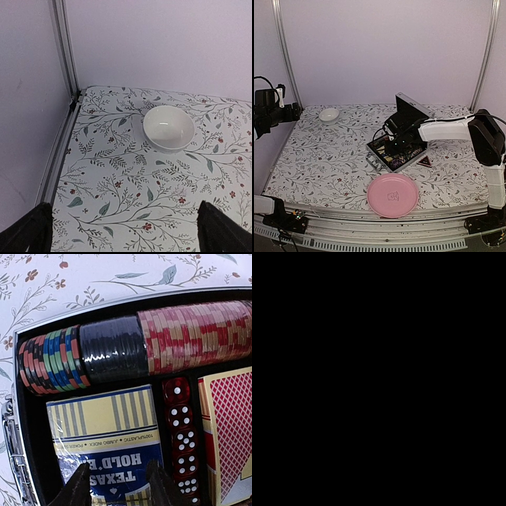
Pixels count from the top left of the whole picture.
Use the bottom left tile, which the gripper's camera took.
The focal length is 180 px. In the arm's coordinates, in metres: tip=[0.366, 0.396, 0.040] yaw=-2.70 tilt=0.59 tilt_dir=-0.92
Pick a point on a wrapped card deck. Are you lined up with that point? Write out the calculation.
Wrapped card deck: at (105, 427)
Spot straight below the gripper: (119, 469)
Offset right in the picture ≈ -0.007 m
Offset up in the picture ≈ 0.025 m
Picture right, in the arm's axes = (cos(yaw), sin(yaw)) = (cos(-2.70), sin(-2.70)) = (-0.904, -0.427)
Picture up, in the arm's axes = (-sin(yaw), cos(yaw)) = (0.427, -0.904)
Move = offset right * picture right + offset up * picture up = -0.007 * (-0.904, -0.427) + 0.025 * (0.427, -0.904) = (0.017, -0.020) m
Target = tip + move = (0.366, 0.396) + (0.017, -0.020) = (0.383, 0.376) m
Length of the move = sqrt(0.017^2 + (-0.020)^2) = 0.026 m
Lined up (within 0.02 m)? 0.026 >= 0.02, so no
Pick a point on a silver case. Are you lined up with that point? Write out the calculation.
Silver case: at (12, 427)
Spot straight below the gripper: (119, 469)
Offset right in the picture ≈ -0.095 m
Offset up in the picture ≈ 0.018 m
Picture right, in the arm's axes = (cos(yaw), sin(yaw)) = (cos(-2.70), sin(-2.70)) = (-0.904, -0.427)
Picture up, in the arm's axes = (-sin(yaw), cos(yaw)) = (0.427, -0.904)
Move = offset right * picture right + offset up * picture up = -0.095 * (-0.904, -0.427) + 0.018 * (0.427, -0.904) = (0.094, 0.024) m
Target = tip + move = (0.366, 0.396) + (0.094, 0.024) = (0.460, 0.420) m
Length of the move = sqrt(0.094^2 + 0.024^2) = 0.097 m
Lined up (within 0.02 m)? 0.097 >= 0.02, so no
